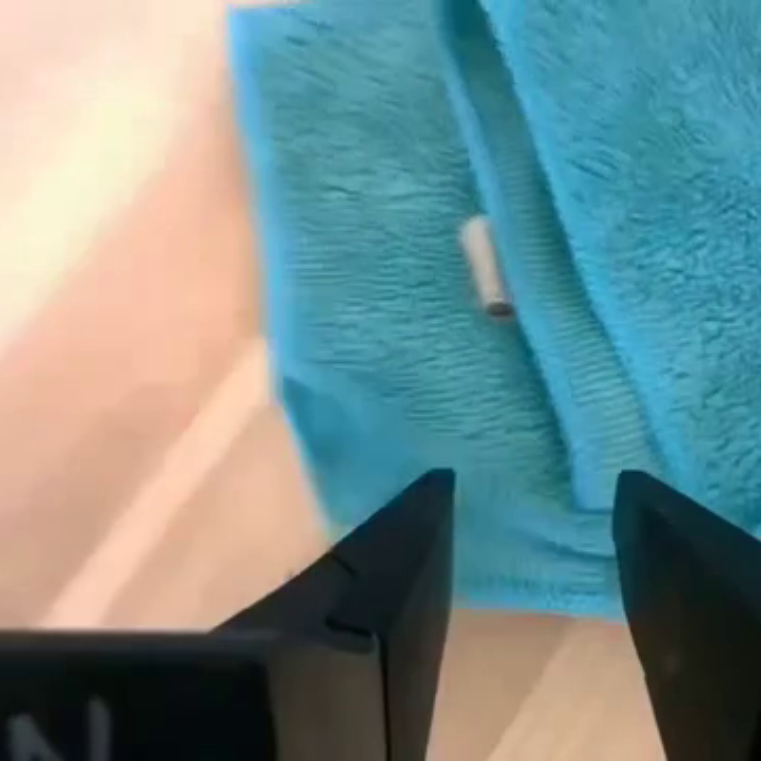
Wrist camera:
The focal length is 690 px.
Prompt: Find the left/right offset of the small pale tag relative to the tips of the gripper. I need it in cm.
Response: 0.8 left

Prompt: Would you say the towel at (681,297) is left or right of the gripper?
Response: right

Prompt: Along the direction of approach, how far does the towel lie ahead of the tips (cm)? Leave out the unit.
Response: 4.3

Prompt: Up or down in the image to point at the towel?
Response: up

